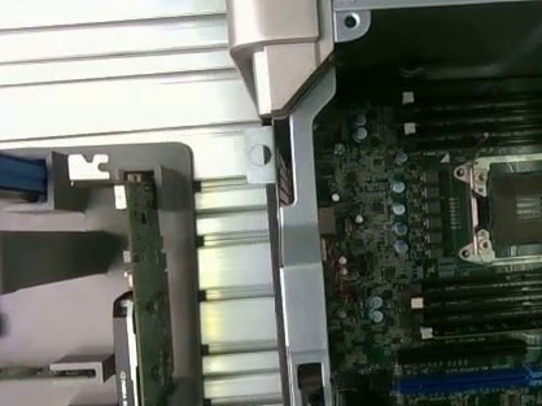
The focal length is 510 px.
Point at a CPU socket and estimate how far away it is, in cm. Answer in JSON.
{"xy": [529, 204], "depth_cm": 35.3}
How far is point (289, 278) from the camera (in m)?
0.202
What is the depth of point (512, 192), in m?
0.352
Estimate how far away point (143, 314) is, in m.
0.296
